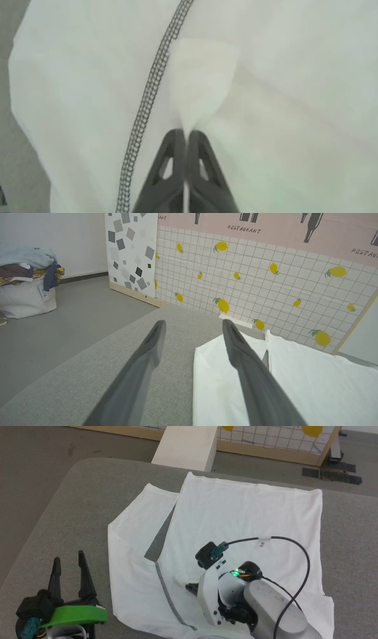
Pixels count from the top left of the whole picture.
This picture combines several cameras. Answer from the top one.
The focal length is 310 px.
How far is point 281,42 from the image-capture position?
14.8 centimetres

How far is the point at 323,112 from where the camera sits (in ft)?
0.446

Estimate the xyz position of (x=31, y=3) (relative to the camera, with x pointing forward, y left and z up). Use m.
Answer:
(0.207, 0.107, 0.070)

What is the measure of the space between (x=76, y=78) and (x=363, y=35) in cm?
14.8

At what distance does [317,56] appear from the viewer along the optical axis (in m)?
0.143

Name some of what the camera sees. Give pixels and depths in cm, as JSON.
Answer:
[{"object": "garment", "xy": [370, 42], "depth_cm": 13.7}]

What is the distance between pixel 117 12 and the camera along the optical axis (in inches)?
7.13

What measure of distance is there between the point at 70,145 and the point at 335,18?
0.491 ft

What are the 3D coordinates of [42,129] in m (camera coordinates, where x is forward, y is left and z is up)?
(0.181, 0.087, -0.014)

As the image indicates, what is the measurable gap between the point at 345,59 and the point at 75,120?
5.56 inches

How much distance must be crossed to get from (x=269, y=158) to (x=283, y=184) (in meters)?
0.012

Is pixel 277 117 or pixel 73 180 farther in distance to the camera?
pixel 73 180

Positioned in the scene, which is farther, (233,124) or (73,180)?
(73,180)

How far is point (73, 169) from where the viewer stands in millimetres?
170

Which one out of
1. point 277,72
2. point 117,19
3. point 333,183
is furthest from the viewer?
point 117,19

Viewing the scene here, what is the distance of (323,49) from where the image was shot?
143 millimetres

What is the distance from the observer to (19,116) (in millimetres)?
189

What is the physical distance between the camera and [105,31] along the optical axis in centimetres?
18.2
